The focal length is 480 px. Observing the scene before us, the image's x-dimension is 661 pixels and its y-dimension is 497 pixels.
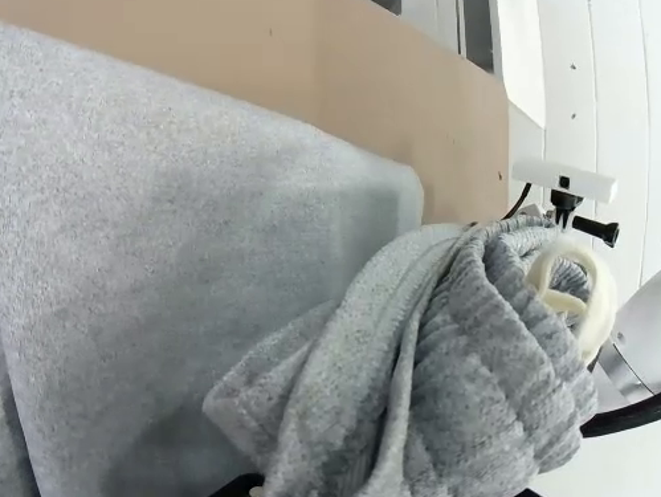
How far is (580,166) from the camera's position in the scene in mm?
1458

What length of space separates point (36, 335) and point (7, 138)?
0.057 metres

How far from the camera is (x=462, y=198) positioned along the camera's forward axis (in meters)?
0.483

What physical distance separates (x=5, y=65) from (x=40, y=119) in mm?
21

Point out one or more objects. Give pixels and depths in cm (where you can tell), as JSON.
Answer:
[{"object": "flat cloth", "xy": [155, 282], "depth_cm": 16.1}, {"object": "ribbed waistband", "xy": [458, 390]}]

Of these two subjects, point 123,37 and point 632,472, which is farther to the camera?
point 632,472

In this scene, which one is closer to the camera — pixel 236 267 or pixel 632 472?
pixel 236 267

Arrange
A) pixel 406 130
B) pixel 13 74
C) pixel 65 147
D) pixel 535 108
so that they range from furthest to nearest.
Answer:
pixel 535 108 → pixel 406 130 → pixel 65 147 → pixel 13 74

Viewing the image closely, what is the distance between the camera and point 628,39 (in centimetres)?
127.8

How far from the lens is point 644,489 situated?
4.766 ft

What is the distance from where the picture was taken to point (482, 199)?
55.5cm

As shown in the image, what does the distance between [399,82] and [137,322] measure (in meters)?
0.250

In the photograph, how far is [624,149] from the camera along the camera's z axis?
1.377 meters

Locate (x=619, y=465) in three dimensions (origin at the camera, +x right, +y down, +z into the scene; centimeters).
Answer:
(113.8, 84.3, 150.3)

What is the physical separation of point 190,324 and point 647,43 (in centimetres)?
170.6

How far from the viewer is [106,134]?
138mm

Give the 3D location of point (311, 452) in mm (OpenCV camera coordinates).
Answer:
(-4, 41, 90)

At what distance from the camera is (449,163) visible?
0.435 m
